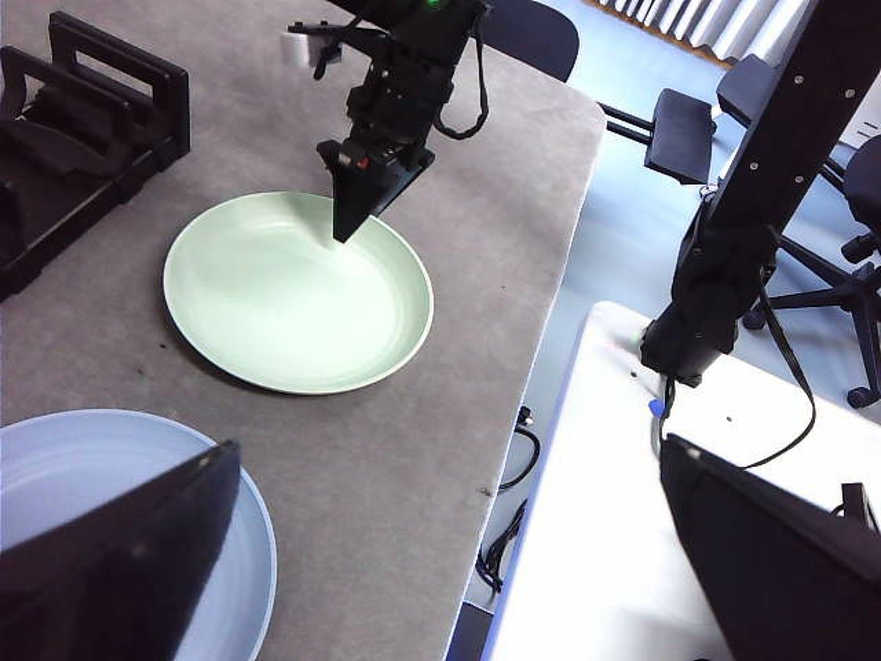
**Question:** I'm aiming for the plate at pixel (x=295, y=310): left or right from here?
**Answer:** Left for the plate at pixel (x=295, y=310).

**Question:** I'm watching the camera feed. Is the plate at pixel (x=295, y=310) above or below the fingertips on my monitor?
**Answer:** The plate at pixel (x=295, y=310) appears above the fingertips in the image.

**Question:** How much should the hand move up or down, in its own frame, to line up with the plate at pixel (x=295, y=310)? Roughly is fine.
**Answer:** Go 8 cm down.

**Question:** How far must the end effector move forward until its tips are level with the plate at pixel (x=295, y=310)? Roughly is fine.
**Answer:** The plate at pixel (x=295, y=310) is 35 cm ahead.

